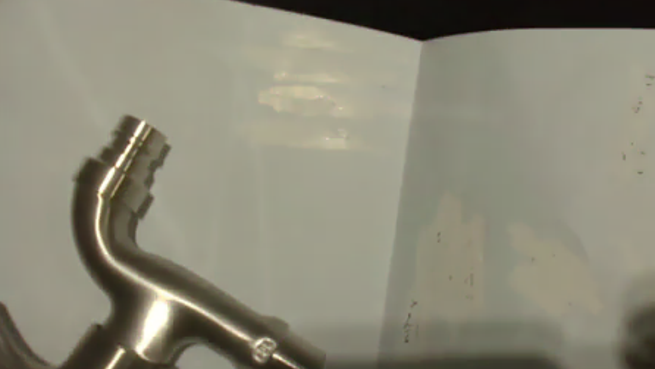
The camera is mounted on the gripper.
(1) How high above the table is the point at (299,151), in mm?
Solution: 0
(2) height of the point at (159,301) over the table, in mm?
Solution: 17
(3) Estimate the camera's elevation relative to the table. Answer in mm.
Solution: 246
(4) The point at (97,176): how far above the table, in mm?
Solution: 16
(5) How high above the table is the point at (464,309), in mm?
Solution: 0
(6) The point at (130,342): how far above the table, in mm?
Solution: 19
